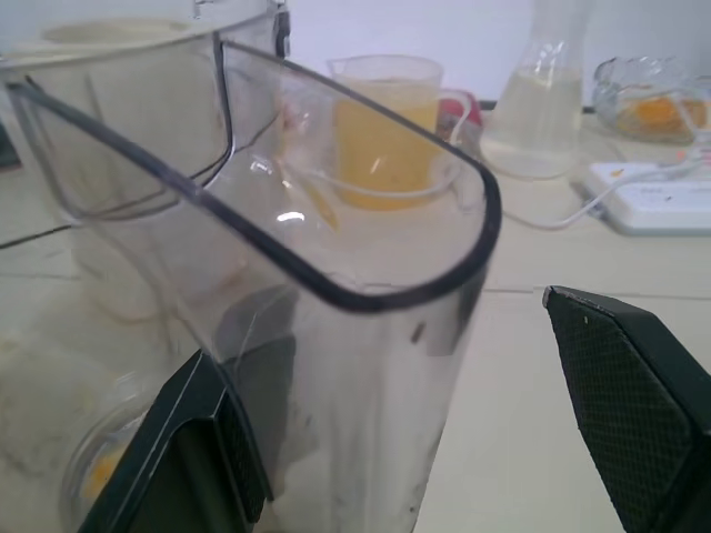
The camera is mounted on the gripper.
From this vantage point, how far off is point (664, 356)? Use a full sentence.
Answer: In this image, the depth of point (664, 356) is roughly 65 mm.
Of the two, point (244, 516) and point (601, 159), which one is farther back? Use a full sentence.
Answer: Between point (244, 516) and point (601, 159), the object deeper in the scene is point (601, 159).
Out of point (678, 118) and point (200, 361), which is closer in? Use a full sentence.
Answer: Comparing point (678, 118) and point (200, 361), the smaller distance from the camera belongs to point (200, 361).
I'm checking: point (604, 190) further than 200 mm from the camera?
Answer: yes
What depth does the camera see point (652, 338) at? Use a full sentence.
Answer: Measured from the camera, point (652, 338) is 69 mm away.
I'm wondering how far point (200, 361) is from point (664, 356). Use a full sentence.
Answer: Point (200, 361) lies at a distance from point (664, 356) of about 73 mm.
